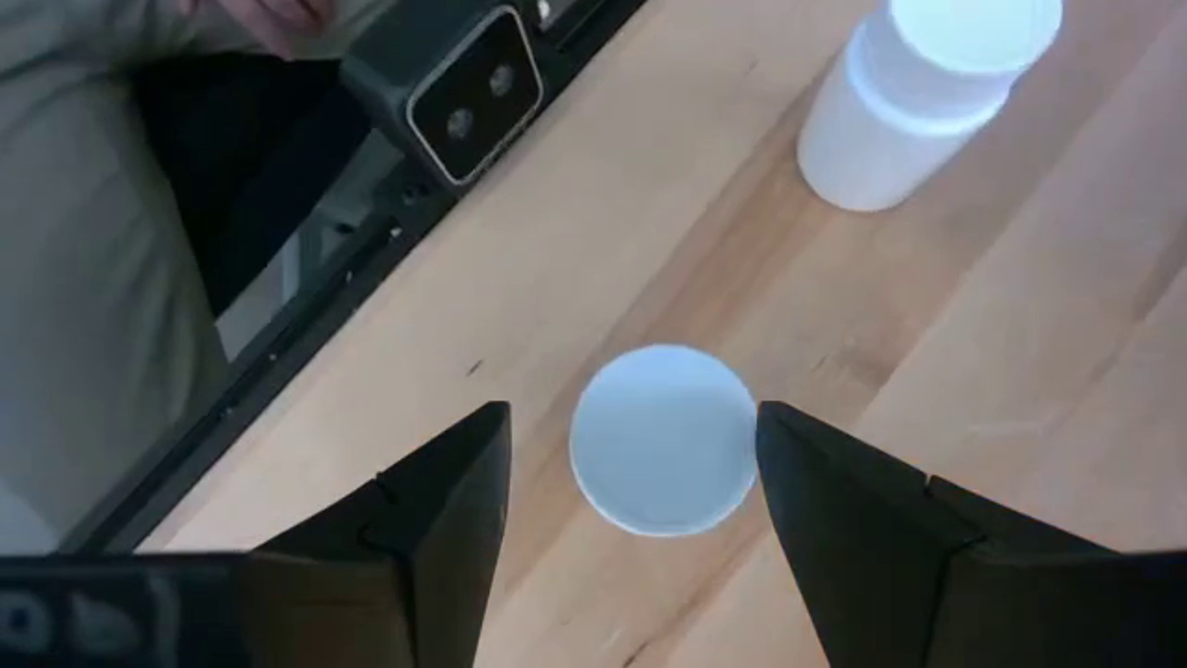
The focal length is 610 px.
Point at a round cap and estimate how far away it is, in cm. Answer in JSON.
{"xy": [661, 435], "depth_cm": 11.1}
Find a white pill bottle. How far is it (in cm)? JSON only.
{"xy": [933, 62], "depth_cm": 12.6}
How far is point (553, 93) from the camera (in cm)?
20.4
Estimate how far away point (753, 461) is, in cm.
10.8
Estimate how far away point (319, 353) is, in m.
0.194
